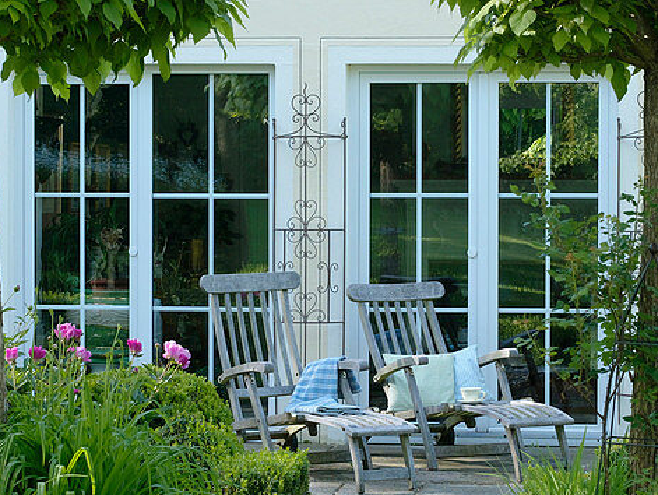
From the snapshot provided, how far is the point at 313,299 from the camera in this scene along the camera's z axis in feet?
26.8

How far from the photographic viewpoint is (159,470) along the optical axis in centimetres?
443

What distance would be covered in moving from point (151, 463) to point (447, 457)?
2.88 metres

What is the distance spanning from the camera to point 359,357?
26.7 ft

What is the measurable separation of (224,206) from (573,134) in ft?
7.55

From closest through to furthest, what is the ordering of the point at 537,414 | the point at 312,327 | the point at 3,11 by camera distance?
the point at 3,11 < the point at 537,414 < the point at 312,327

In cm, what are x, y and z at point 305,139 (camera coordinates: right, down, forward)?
(-15, -70, 818)

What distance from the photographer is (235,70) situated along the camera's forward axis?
27.3 feet

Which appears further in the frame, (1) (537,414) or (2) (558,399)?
(2) (558,399)

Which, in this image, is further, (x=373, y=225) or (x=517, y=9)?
(x=373, y=225)

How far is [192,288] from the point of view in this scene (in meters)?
8.36

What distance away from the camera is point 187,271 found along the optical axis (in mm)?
8358

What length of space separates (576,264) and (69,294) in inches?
190

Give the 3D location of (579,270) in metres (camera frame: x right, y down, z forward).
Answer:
(0.84, 0.08, 4.29)

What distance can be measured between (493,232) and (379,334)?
1016 mm

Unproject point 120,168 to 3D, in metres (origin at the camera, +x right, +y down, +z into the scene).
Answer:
(-1.36, -0.52, 8.36)

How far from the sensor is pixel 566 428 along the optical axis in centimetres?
801

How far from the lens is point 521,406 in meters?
6.88

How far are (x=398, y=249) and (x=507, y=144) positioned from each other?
97 cm

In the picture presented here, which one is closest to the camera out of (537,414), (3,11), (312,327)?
(3,11)

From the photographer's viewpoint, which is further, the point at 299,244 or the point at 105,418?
the point at 299,244

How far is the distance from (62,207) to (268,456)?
374cm

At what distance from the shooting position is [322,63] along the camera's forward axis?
820 centimetres
